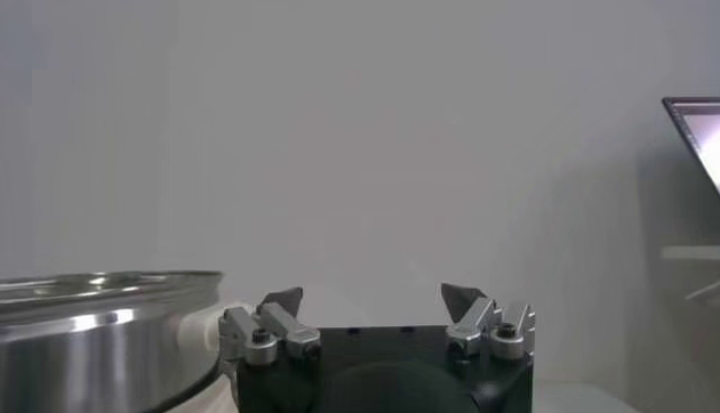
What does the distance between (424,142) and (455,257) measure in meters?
0.201

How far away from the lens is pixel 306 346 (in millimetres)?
148

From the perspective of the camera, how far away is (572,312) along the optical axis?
0.612 meters

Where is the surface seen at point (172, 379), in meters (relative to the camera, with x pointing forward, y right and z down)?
(0.221, -0.112, 0.103)

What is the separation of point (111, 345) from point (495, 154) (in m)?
0.594

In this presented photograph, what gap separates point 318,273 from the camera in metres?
0.630

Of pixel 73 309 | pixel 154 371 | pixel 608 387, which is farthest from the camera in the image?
pixel 608 387

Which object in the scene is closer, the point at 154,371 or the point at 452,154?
the point at 154,371

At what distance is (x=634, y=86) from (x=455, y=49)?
32.2 cm

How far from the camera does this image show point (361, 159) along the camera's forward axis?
642 mm

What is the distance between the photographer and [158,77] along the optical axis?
666mm

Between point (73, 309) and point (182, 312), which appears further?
point (182, 312)

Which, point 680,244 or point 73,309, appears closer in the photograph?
point 73,309

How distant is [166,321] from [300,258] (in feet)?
1.351

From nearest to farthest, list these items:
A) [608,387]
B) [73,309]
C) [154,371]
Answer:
1. [73,309]
2. [154,371]
3. [608,387]

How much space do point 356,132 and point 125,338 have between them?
50.2 cm

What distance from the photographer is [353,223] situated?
0.634m

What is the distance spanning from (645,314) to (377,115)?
55.7 cm

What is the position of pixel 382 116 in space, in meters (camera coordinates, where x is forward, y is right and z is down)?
(0.646, 0.038, -0.153)

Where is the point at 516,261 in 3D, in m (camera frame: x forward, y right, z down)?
(0.621, 0.260, 0.092)

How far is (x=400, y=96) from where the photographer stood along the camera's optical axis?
2.128 ft

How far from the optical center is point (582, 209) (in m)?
0.630

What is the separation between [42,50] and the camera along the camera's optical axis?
67.3 cm
